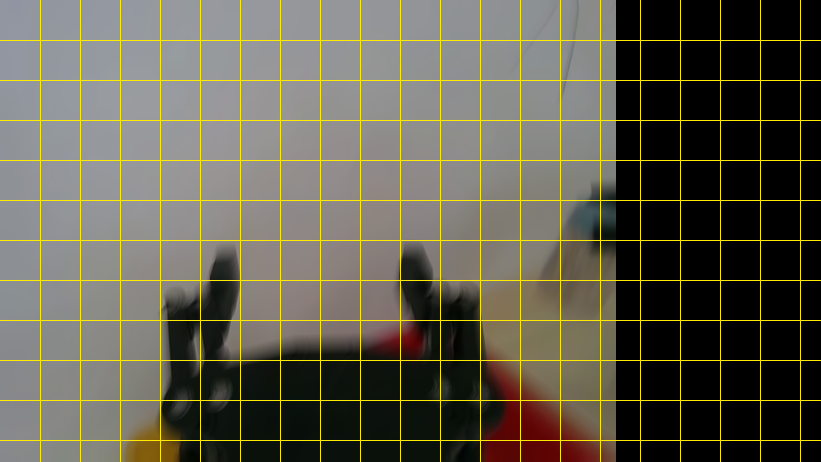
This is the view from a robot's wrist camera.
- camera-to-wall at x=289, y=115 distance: 33 cm
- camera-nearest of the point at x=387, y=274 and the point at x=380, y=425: the point at x=380, y=425
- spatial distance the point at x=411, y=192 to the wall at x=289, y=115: 16 cm
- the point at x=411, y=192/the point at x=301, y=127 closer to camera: the point at x=301, y=127
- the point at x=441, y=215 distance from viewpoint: 44 cm
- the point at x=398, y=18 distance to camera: 32 cm
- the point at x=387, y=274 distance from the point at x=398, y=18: 25 cm
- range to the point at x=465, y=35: 35 cm
